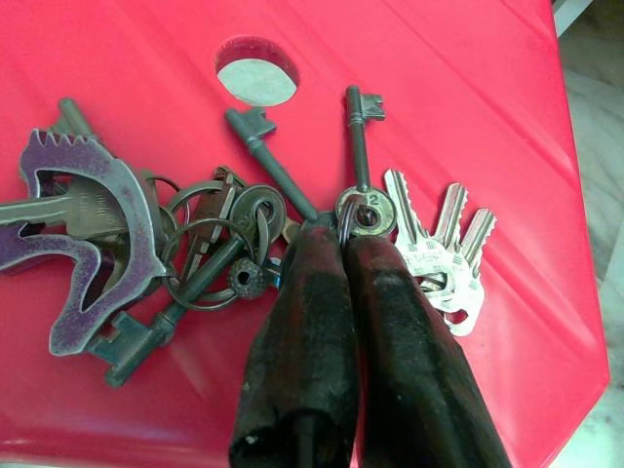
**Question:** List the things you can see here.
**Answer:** Keys, metal rings, a purple horse-like piece, gripper fingers, a red surface

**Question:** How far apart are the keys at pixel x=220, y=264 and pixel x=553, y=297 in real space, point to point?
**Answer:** 10.9 cm

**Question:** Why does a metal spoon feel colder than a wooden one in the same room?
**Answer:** Metal conducts heat away from your hand faster than wood does.

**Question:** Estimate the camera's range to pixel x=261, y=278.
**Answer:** 11.2 cm

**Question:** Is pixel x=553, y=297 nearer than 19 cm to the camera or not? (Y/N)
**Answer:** Y

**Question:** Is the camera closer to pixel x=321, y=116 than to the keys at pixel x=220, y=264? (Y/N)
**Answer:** N

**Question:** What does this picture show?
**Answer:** A dark two-fingered gripper is holding some keys above a red surface, with more keys and a purple horse-like piece lying around it.

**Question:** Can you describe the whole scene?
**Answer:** A bunch of old-fashioned and modern keys lies on a bright red surface that has a round hole in it. Two dark gripper fingers reach in from the bottom and pinch at the keys, while a worn purple piece sits on the left. A pale floor shows at the right edge.

